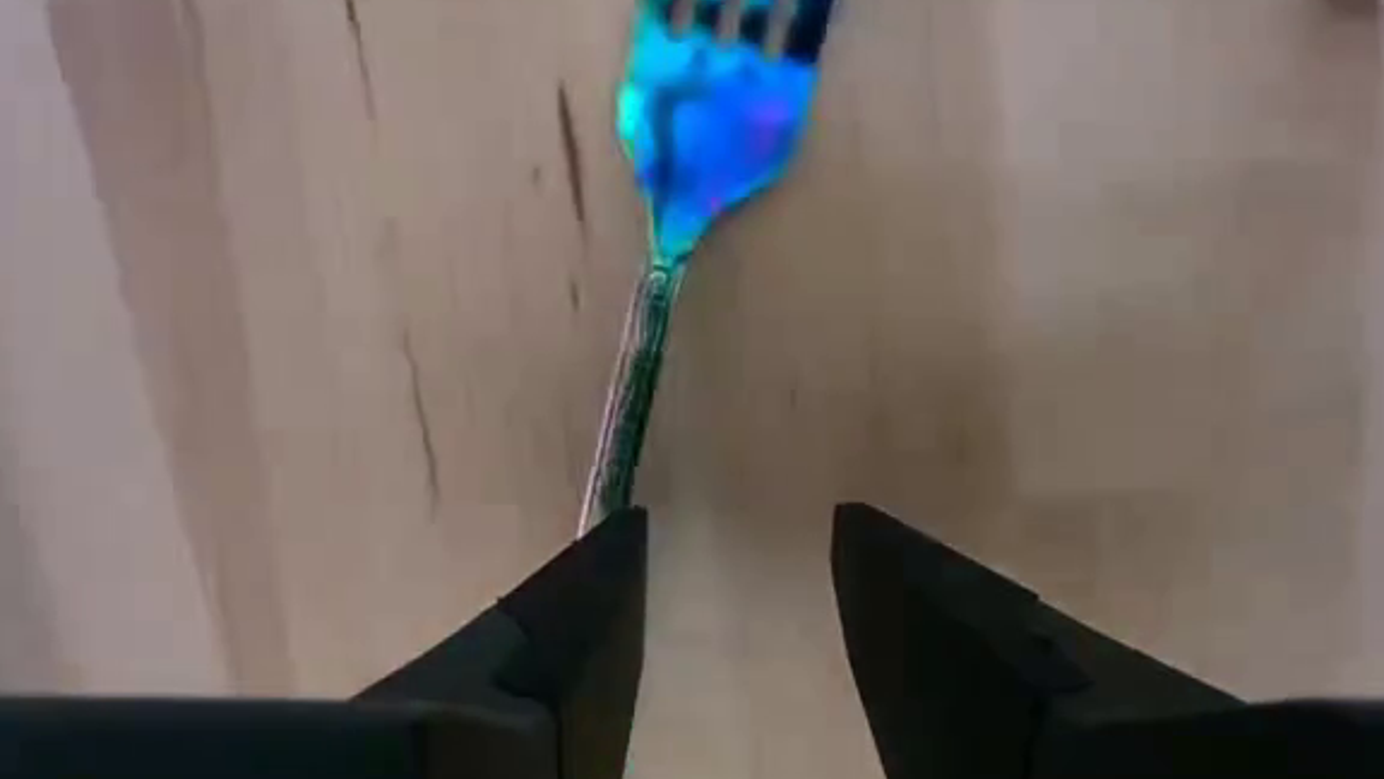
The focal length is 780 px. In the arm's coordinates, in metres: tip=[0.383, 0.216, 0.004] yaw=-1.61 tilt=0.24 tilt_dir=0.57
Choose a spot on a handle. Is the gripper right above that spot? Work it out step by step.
Handle: at (628, 424)
Spot straight below the gripper: (752, 536)
Gap right in the picture ≈ -0.018 m
Gap up in the picture ≈ 0.016 m
Picture right, in the arm's axes = (cos(yaw), sin(yaw)) = (cos(-1.61), sin(-1.61)) = (-0.039, -0.999)
Picture up, in the arm's axes = (-sin(yaw), cos(yaw)) = (0.999, -0.039)
Move = gap right × picture right + gap up × picture up = -0.018 × (-0.039, -0.999) + 0.016 × (0.999, -0.039) = (0.017, 0.017) m
Goal = tip + move = (0.383, 0.216) + (0.017, 0.017) = (0.400, 0.233) m
Length of the move = √(0.017² + 0.017²) = 0.024 m
Lined up (within 0.02 m)? 0.024 ≥ 0.02, so no
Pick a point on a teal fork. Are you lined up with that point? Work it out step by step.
Teal fork: at (710, 111)
Spot straight below the gripper: (752, 536)
Gap right in the picture ≈ -0.005 m
Gap up in the picture ≈ 0.058 m
Picture right, in the arm's axes = (cos(yaw), sin(yaw)) = (cos(-1.61), sin(-1.61)) = (-0.039, -0.999)
Picture up, in the arm's axes = (-sin(yaw), cos(yaw)) = (0.999, -0.039)
Move = gap right × picture right + gap up × picture up = -0.005 × (-0.039, -0.999) + 0.058 × (0.999, -0.039) = (0.058, 0.003) m
Goal = tip + move = (0.383, 0.216) + (0.058, 0.003) = (0.441, 0.219) m
Length of the move = √(0.058² + 0.003²) = 0.058 m
Lined up (within 0.02 m)? 0.058 ≥ 0.02, so no
